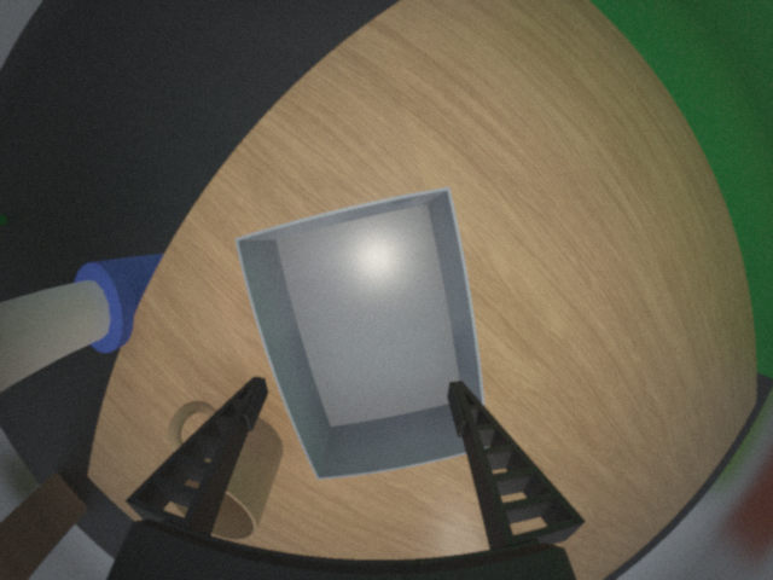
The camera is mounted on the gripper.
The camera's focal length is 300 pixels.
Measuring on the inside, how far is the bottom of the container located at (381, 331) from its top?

Approximately 6.4 cm.

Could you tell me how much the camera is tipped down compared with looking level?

Approximately 81 degrees.

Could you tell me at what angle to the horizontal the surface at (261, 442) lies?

Approximately 88 degrees.

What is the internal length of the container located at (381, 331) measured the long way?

Approximately 15.8 cm.

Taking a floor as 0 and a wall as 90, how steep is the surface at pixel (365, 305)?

Approximately 0 degrees.

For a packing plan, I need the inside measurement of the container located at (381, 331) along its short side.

Approximately 11.2 cm.

